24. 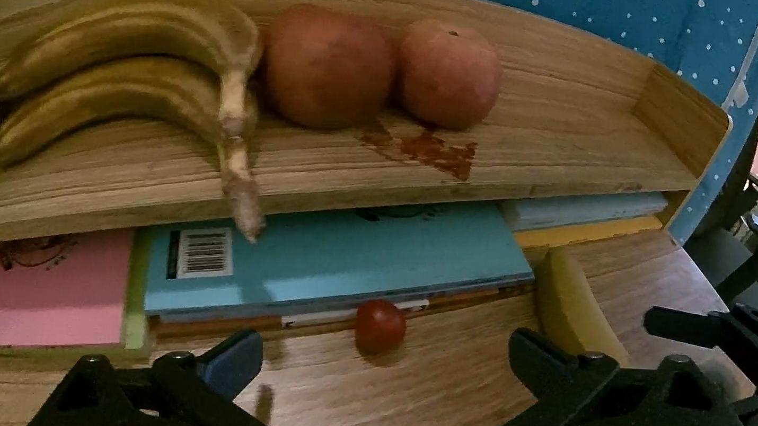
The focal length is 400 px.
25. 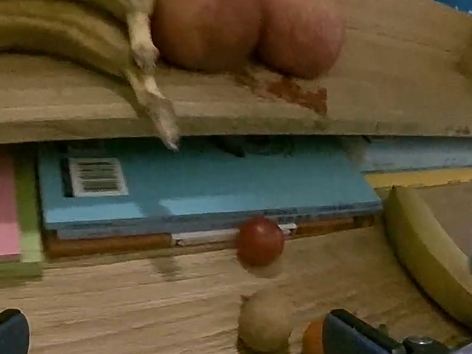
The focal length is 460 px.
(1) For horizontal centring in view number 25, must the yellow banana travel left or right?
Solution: left
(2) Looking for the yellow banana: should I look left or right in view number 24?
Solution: left
